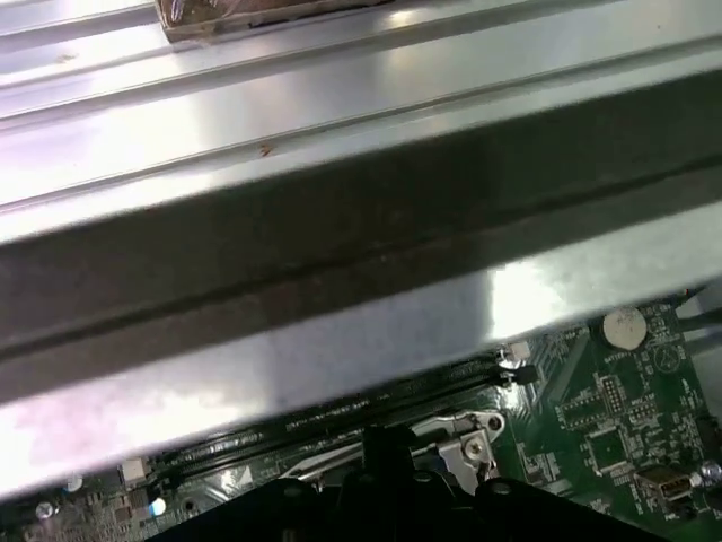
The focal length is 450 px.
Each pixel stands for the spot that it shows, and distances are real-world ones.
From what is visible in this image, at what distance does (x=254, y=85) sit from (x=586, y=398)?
20.9 centimetres

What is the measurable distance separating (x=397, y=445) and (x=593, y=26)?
0.767 ft

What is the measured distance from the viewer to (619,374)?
7.62 inches

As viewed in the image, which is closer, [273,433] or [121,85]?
[273,433]

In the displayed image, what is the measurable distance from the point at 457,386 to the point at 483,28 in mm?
180

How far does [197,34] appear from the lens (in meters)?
0.21

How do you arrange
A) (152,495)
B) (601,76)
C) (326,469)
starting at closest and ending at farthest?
(152,495)
(326,469)
(601,76)

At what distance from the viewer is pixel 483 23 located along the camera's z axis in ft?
0.75

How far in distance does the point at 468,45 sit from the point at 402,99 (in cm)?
4.7

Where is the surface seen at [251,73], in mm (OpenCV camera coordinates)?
(-52, -98, 217)

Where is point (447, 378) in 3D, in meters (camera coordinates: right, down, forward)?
(0.037, 0.042, 0.185)

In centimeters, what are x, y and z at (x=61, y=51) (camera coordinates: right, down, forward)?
(-14.0, -10.6, 20.8)

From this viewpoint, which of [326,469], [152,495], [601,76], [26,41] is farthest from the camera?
[601,76]

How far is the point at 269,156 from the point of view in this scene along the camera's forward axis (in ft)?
0.70

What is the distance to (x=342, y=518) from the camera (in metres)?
0.10

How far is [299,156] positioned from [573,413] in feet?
0.55

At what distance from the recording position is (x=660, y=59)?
9.10 inches

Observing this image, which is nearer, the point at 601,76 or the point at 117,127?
the point at 117,127

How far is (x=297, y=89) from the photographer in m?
0.22

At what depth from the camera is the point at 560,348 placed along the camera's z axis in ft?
0.63

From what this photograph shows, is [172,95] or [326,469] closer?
[326,469]

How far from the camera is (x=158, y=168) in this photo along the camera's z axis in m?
0.21

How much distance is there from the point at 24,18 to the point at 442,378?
25.2 centimetres
